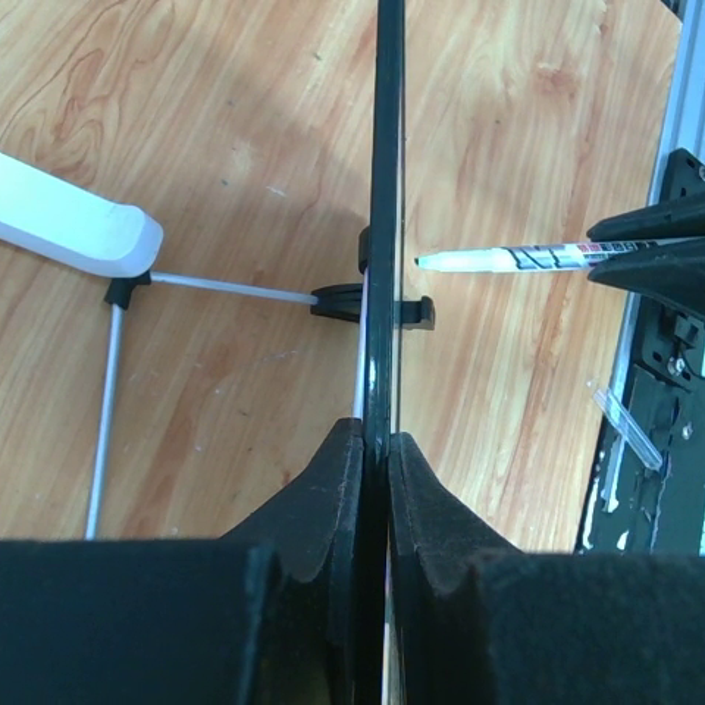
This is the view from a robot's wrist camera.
From the hand's current position, the marker at (x=575, y=256) is to the right.
Along the gripper's pointing direction, the marker at (x=575, y=256) lies ahead of the fingertips by 4.2 in.
